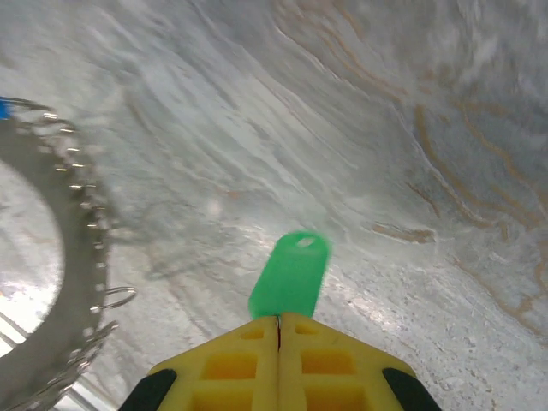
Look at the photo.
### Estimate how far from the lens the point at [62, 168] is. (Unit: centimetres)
17.7

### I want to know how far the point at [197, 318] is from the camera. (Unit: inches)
7.1

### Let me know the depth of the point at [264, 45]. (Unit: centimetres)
13.8

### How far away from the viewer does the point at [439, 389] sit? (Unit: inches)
5.8

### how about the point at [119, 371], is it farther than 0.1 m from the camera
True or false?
True

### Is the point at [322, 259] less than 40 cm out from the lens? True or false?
True

